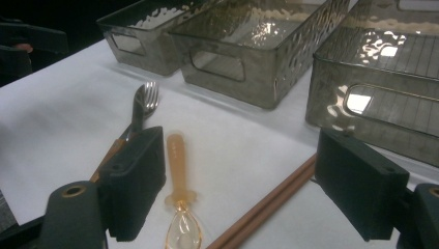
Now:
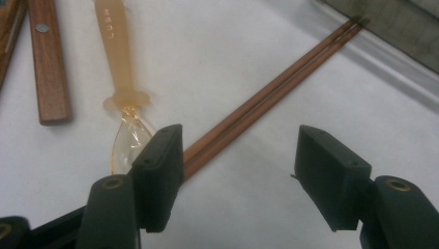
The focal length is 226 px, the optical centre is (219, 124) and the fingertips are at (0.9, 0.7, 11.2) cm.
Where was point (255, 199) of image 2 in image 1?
out of view
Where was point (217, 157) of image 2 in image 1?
[249, 240]
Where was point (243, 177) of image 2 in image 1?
out of view
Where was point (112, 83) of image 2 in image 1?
[172, 186]
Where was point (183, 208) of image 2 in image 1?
out of view
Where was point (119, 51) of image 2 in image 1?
[178, 165]
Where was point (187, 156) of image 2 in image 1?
[222, 240]
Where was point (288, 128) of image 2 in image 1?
[307, 213]
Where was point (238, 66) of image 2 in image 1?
[260, 171]
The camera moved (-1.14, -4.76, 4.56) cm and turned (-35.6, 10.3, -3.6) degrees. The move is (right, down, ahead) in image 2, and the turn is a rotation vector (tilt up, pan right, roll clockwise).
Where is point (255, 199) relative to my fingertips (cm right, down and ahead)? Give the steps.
Match in image 1: out of view, so can't triangulate
Depth ≈ 13.7 cm
Right of the camera = (x − centre x) × depth / focal length = (255 − 219) × 13.7 / 226 = 2.2 cm
Down from the camera = (y − centre y) × depth / focal length = (199 − 124) × 13.7 / 226 = 4.5 cm
From the fingertips = (right, down, depth) − fingertips = (2.2, 4.5, 13.7) − (0.9, 0.7, 11.2) = (1.3, 3.8, 2.5) cm
Between the fingers? no
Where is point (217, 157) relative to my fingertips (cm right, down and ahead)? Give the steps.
Match in image 1: (249, 240)
Lens distortion: small
Without the rotation = (249, 240) rotated by (35.6, -10.3, 3.6) degrees = (204, 90)
Parallax in y = 90 − 157 = -67 px
Pixels from centre = 90 − 124 = -34 px
Depth = (focal length × move down − pixels from centre × move ahead) / parallax = (226 × (-4.76) − (-34) × 4.56) / (-67) = (-1075.76 − (-155.04)) / (-67) = -920.72 / (-67) = 13.7 cm
Right of the camera = (x − centre x) × depth / focal length = (217 − 219) × 13.7 / 226 = -0.1 cm
Down from the camera = (y − centre y) × depth / focal length = (157 − 124) × 13.7 / 226 = 2.0 cm
From the fingertips = (right, down, depth) − fingertips = (-0.1, 2.0, 13.7) − (0.9, 0.7, 11.2) = (-1.0, 1.3, 2.5) cm
Between the fingers? no
